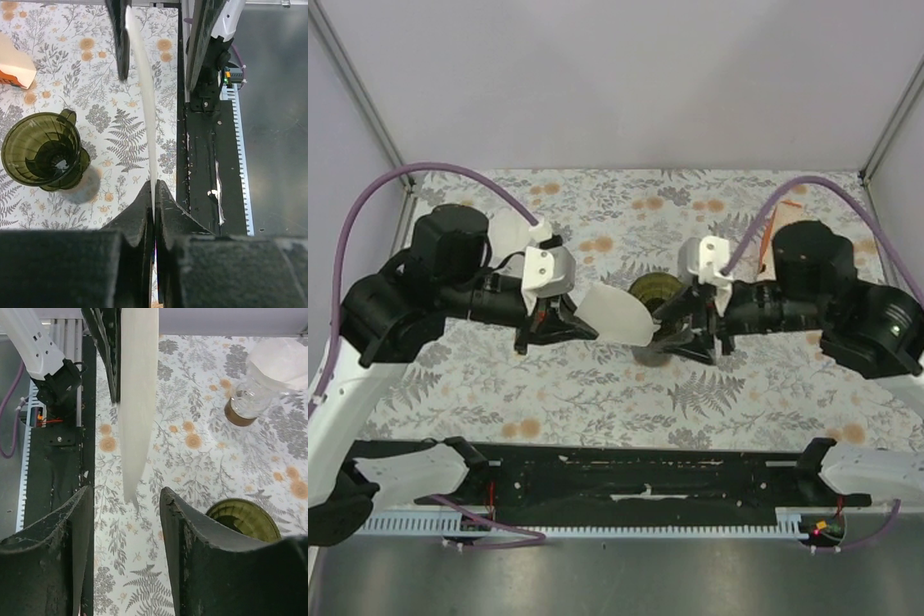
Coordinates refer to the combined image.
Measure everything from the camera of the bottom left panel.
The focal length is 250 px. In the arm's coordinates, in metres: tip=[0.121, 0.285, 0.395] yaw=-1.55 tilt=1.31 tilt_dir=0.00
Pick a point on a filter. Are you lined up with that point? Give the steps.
Filter: at (285, 363)
Where the gripper would land, going straight down: (112, 550)
Error right in the image ≈ 0.274 m
Error up in the image ≈ 0.269 m
Image right, in the arm's axes = (cos(yaw), sin(yaw)) = (cos(-1.55), sin(-1.55)) = (0.021, -1.000)
Image up, in the arm's axes = (-sin(yaw), cos(yaw)) = (1.000, 0.021)
Move = error right × image right + error up × image up = 0.274 × (0.021, -1.000) + 0.269 × (1.000, 0.021) = (0.275, -0.268) m
Target = tip + move = (0.121, 0.285) + (0.275, -0.268) = (0.396, 0.017) m
Distance to move = √(0.275² + (-0.268)²) = 0.384 m
Lined up (within 0.02 m)? 0.384 ≥ 0.02, so no
